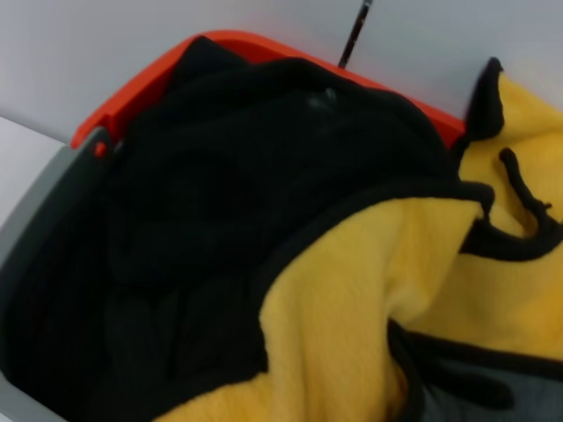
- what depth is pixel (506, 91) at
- 30.8cm
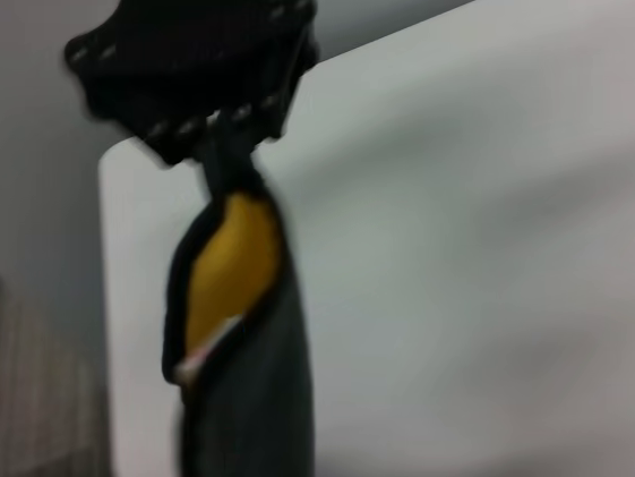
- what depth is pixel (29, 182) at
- 76.1cm
